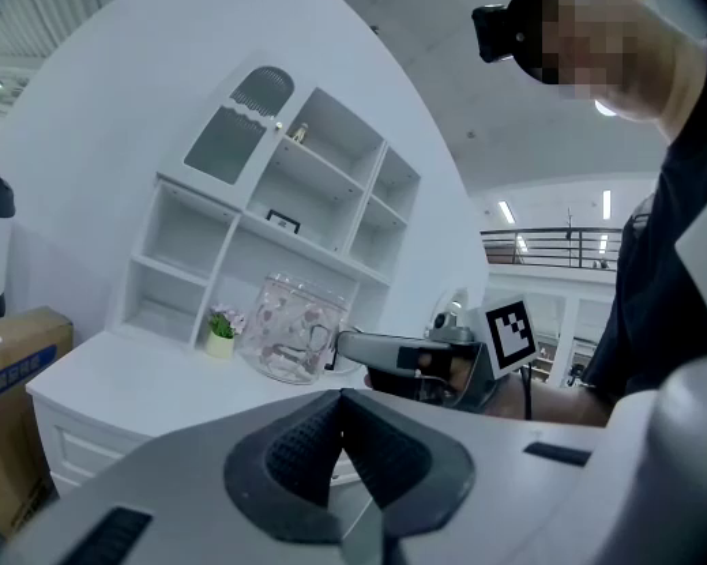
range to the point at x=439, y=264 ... 1.55 m
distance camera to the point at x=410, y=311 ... 1.41 m
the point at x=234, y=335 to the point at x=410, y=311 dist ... 1.11 m
